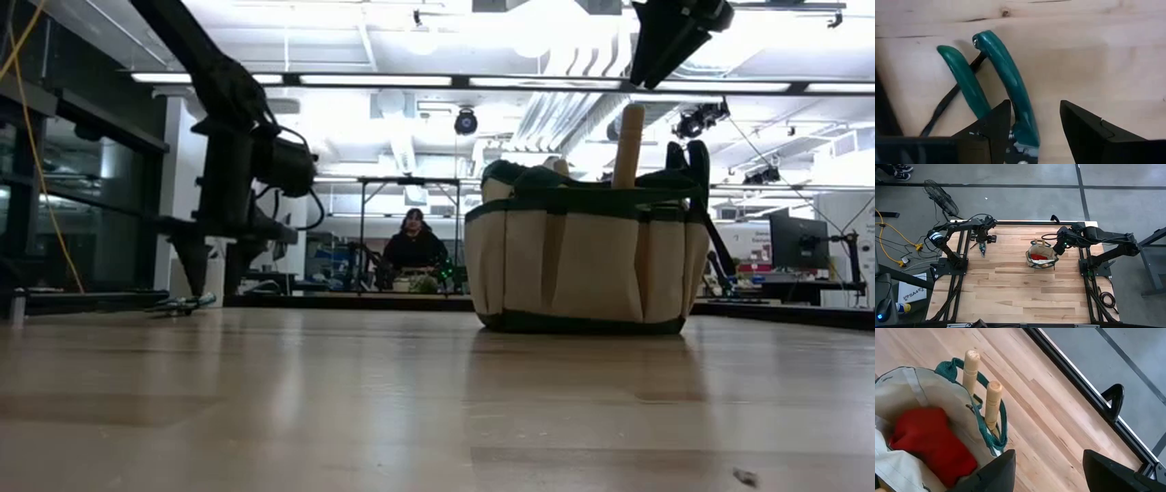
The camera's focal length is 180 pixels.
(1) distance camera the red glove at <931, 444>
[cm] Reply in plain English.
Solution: About 26.2cm from the camera.
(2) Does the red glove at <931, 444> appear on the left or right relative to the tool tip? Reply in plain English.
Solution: Confirmed: left.
